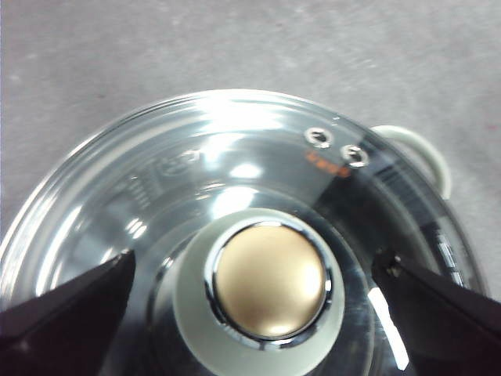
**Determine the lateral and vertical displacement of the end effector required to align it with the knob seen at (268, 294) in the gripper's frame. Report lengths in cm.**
0.5 cm right, then 0.8 cm down

